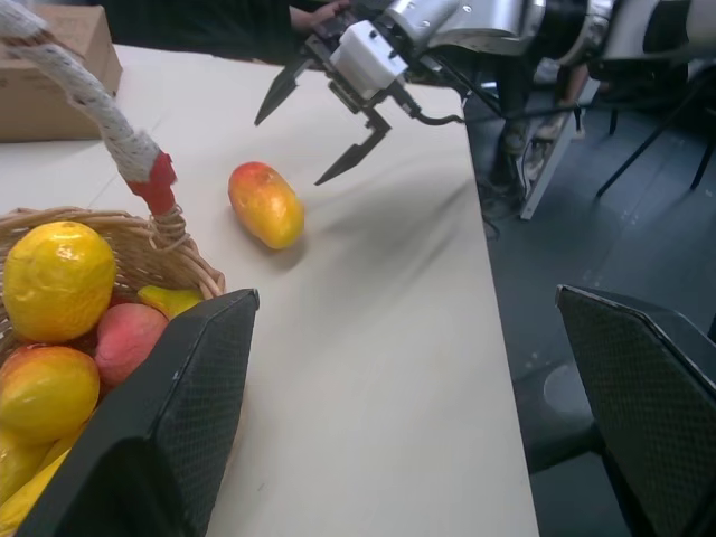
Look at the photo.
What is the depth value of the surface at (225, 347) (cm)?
around 7.8cm
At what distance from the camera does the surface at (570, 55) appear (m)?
around 0.360m
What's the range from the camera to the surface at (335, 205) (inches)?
around 17.7in
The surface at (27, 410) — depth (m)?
around 0.208m
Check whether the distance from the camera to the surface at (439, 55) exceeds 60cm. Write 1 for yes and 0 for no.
0
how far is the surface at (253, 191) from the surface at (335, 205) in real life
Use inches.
around 3.5in
